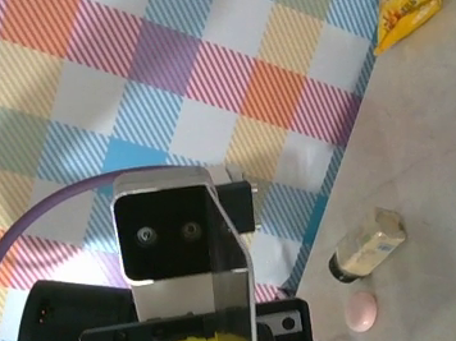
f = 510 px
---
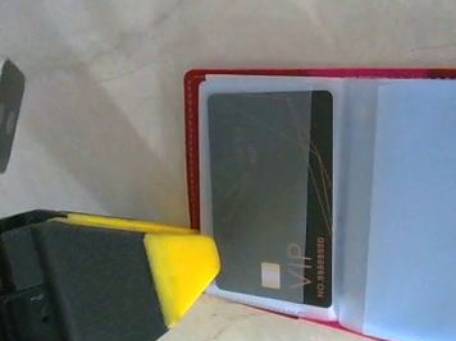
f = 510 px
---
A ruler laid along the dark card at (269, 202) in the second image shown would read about 8 cm.
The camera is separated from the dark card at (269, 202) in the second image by 20 cm.
